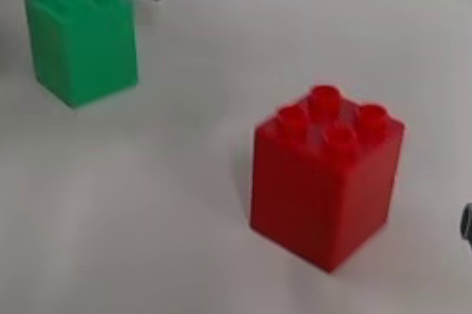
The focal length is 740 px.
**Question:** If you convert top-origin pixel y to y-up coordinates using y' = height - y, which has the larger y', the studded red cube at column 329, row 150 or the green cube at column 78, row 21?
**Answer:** the green cube

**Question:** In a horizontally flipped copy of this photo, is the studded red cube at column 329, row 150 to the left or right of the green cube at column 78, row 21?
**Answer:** left

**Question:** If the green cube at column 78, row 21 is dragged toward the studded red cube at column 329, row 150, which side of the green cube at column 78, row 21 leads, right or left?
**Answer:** right

